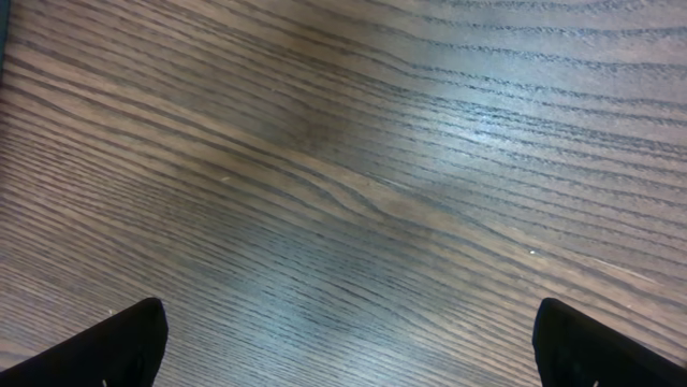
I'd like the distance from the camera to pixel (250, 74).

15.3 cm from the camera.

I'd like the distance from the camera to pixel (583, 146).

14.7 cm from the camera.

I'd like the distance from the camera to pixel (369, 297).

17.2 cm from the camera.

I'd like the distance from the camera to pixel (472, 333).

17.2 cm from the camera.

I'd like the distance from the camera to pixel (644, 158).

14.6 cm from the camera.

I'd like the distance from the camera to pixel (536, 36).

14.0 cm from the camera.

